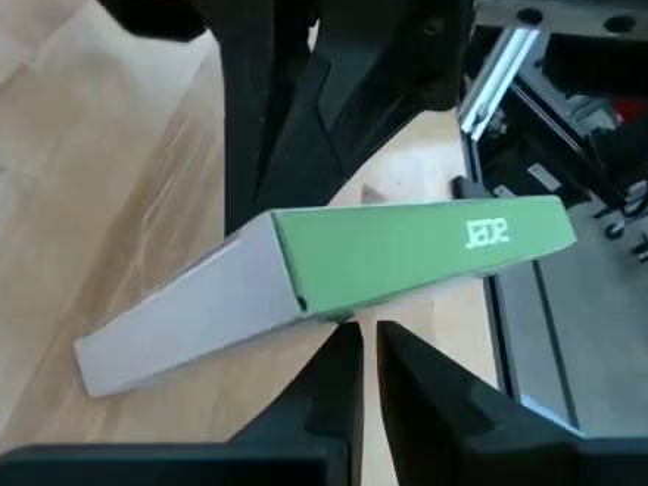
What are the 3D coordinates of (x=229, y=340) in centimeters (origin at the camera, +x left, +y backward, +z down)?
(1.5, -7.6, 1.6)

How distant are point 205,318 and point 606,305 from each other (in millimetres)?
3370

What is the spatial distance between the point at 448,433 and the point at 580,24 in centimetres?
10.8

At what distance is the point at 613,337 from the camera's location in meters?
2.726

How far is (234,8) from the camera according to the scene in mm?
118

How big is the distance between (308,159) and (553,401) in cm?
218.8

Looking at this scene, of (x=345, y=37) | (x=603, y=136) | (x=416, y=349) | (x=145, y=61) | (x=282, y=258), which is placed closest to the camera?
(x=282, y=258)

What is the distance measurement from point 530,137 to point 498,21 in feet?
1.354

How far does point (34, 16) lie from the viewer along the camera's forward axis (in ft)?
0.551

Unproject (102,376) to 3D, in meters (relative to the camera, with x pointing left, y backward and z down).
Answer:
(0.053, -0.112, 0.032)

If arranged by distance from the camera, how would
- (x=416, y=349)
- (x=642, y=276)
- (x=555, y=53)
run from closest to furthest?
(x=416, y=349), (x=555, y=53), (x=642, y=276)

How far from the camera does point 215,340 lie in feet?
0.257

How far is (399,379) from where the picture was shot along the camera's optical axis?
84 mm

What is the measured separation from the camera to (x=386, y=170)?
26.9 centimetres

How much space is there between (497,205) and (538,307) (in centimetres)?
245.3

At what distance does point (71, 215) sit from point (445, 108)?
0.115 m

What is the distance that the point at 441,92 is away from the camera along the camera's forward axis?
0.137m

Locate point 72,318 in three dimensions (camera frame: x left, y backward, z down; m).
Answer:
(0.066, -0.124, 0.020)

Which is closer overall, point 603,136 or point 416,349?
point 416,349

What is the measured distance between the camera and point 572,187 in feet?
1.735

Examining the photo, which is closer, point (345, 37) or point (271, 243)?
point (271, 243)

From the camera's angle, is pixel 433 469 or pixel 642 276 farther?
pixel 642 276

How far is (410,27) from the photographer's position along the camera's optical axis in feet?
0.381
